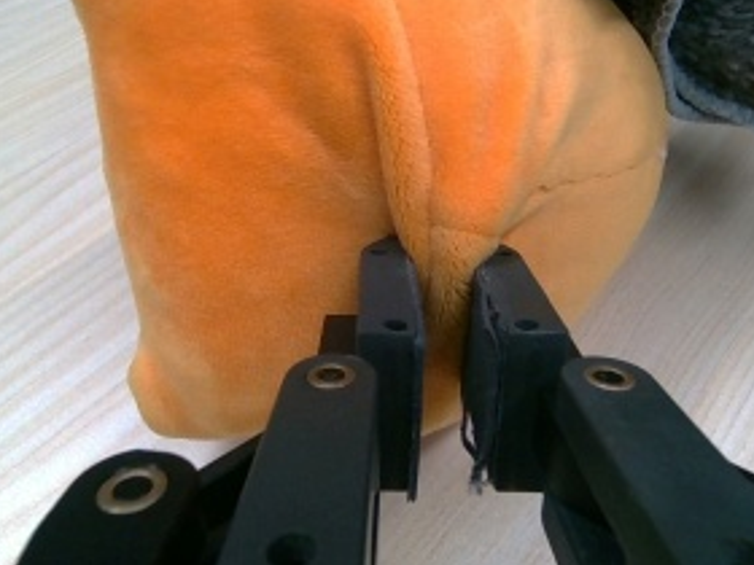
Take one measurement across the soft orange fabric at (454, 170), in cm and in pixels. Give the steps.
Physical size ≈ 10.4 cm
Opposite edges: (112, 187), (661, 161)
Apparent size = √((661 - 112)² + (187 - 161)²) = 550 px
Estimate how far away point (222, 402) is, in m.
0.112
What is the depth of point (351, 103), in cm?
8.9
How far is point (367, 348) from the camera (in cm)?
7.6
